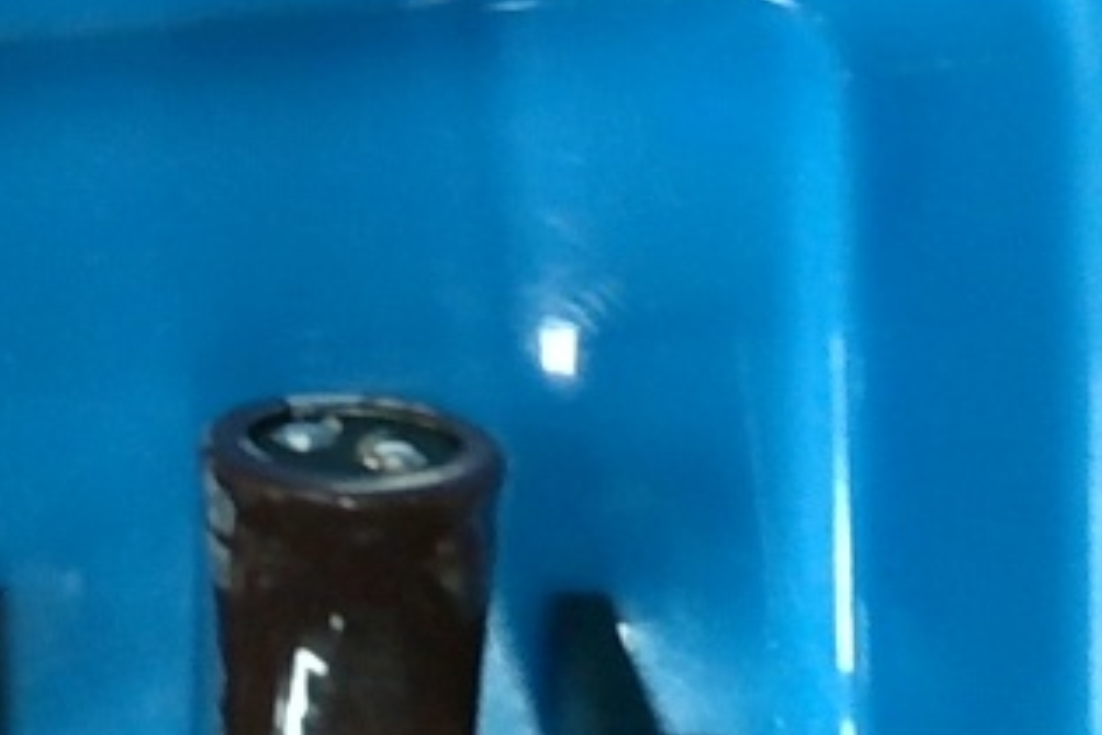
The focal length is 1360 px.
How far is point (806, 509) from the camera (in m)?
0.150
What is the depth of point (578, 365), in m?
0.148
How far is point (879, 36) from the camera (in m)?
0.134
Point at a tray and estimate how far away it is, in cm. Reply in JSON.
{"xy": [701, 92], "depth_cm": 14.3}
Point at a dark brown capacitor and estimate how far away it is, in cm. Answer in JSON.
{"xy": [351, 505], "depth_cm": 11.8}
